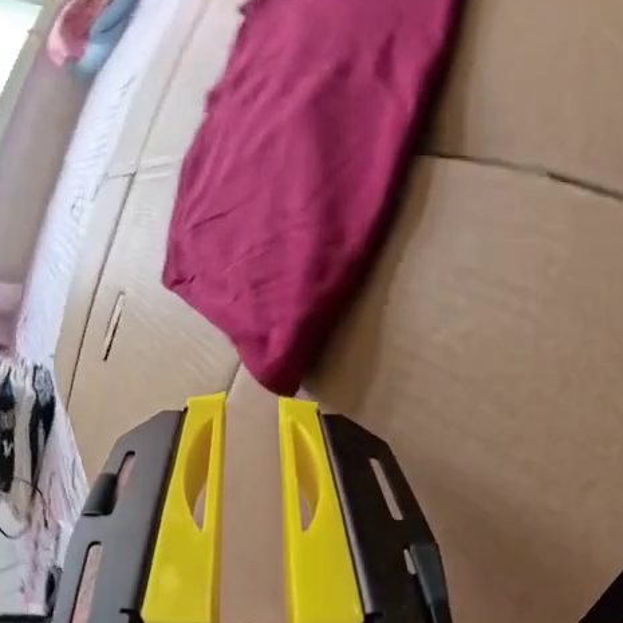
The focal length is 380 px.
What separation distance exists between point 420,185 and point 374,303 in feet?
0.419

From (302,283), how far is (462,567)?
0.999ft

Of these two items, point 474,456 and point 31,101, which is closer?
point 474,456

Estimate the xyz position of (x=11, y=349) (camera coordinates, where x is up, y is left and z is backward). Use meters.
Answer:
(-0.221, 2.908, -2.935)

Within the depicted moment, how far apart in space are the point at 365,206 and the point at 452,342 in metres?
0.160

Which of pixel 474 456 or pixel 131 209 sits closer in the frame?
pixel 474 456

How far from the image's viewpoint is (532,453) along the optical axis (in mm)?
249

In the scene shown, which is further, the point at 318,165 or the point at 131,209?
the point at 131,209

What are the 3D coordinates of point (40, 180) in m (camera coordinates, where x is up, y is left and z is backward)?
(1.519, 2.664, -3.197)

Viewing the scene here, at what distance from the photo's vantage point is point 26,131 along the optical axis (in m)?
3.011

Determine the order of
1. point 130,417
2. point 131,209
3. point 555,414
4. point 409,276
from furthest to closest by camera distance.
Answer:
1. point 131,209
2. point 130,417
3. point 409,276
4. point 555,414

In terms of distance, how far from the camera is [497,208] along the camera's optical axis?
0.315 metres

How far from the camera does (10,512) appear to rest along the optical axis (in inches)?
47.78

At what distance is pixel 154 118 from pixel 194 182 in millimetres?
566

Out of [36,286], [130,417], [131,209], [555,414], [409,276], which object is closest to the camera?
[555,414]

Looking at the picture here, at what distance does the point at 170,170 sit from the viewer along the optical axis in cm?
80.8

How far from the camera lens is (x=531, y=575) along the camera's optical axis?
21.4cm

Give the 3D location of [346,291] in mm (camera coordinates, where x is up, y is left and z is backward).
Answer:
(21, -36, -392)

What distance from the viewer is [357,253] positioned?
382 mm

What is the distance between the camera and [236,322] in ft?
1.428

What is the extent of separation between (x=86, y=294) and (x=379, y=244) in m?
1.100

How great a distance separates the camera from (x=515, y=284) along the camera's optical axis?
29.3cm

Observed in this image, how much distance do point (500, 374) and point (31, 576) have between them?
187.6 centimetres
